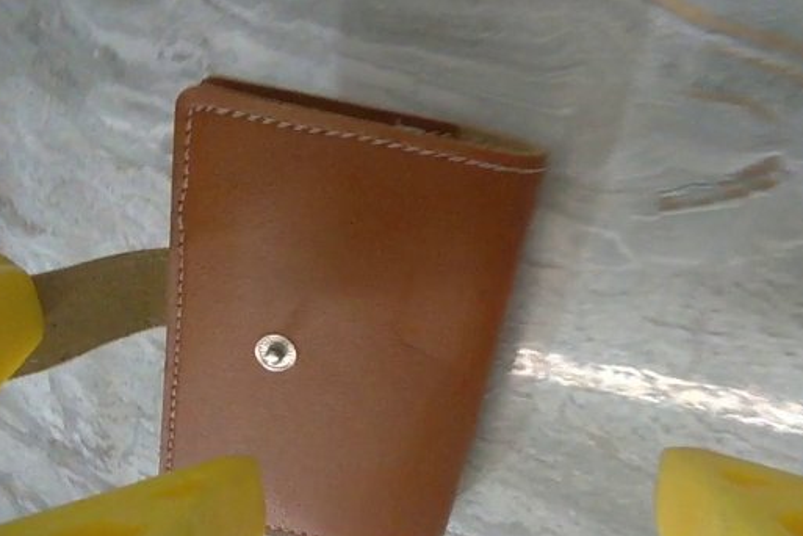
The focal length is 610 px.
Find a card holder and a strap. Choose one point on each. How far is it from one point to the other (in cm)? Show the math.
Card holder: pixel (340, 326), depth ≈ 12.9 cm
Strap: pixel (99, 300), depth ≈ 13.3 cm
Offset across the image ≈ 5.4 cm
Depth offset = 13.3 - 12.9 = 0.4 cm
Distance = sqrt(offset across the image^2 + depth offset^2) = sqrt(5.4^2 + 0.4^2) = 5.4 cm
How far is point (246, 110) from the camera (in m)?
0.115
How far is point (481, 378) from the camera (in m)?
0.136
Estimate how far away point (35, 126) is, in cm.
20.3
